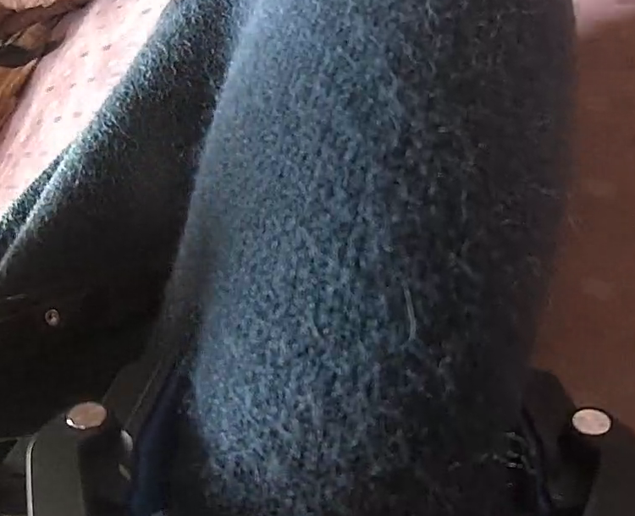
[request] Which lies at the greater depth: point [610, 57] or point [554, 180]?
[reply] point [610, 57]
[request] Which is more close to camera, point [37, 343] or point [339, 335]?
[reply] point [339, 335]
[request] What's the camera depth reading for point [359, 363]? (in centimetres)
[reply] 8.5
